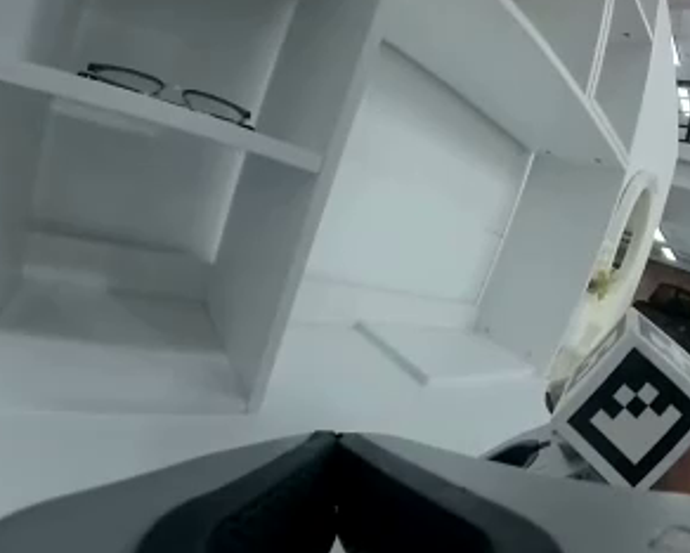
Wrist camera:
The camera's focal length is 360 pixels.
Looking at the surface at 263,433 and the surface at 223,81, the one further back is the surface at 223,81.
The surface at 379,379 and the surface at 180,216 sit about 14.7 in from each other.
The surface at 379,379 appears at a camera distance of 20.6 in.
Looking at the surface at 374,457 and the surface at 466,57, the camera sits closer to the surface at 374,457.
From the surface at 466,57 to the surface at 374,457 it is 23.0 in.
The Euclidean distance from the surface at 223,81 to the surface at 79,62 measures 7.5 in.
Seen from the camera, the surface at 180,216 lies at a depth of 18.6 in.
